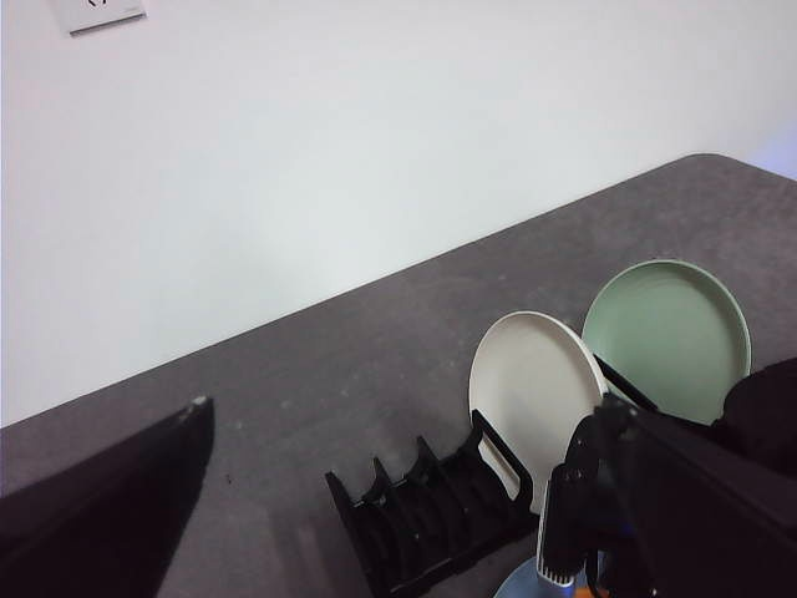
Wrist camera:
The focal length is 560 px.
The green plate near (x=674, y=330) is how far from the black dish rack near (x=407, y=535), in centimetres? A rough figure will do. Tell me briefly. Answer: About 36 cm, straight-line.
